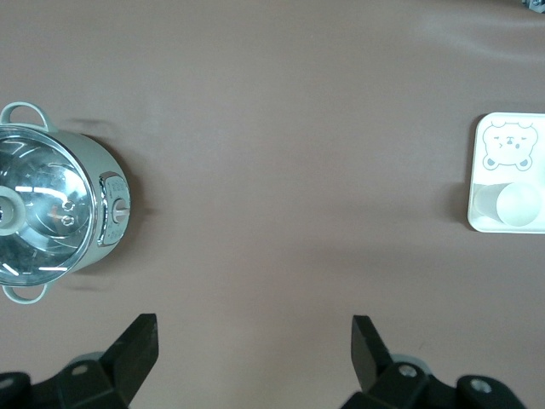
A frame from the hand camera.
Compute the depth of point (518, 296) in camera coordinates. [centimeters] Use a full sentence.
The photo places point (518, 296) at a depth of 64.6 centimeters.
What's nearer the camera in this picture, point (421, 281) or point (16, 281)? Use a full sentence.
Of point (421, 281) and point (16, 281), the one in front from the camera's view is point (16, 281).
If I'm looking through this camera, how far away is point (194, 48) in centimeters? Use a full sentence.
Relative to the camera, point (194, 48) sits at a depth of 58.8 centimeters.
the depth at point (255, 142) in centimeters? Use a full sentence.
Point (255, 142) lies at roughly 60.8 centimeters from the camera.
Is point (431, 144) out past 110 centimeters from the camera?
No
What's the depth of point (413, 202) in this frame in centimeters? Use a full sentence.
Point (413, 202) sits 62.3 centimeters from the camera.
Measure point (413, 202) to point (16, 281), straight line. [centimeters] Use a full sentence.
Going straight from point (413, 202) to point (16, 281) covers 68.4 centimeters.
